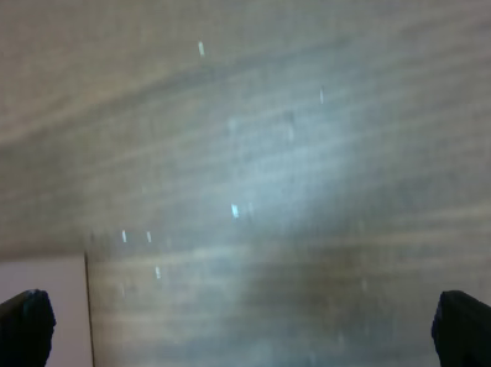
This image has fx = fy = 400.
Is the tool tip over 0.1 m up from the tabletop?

yes

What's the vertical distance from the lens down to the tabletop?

approx. 0.254 m

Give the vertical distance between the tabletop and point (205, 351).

approx. 0.000 m

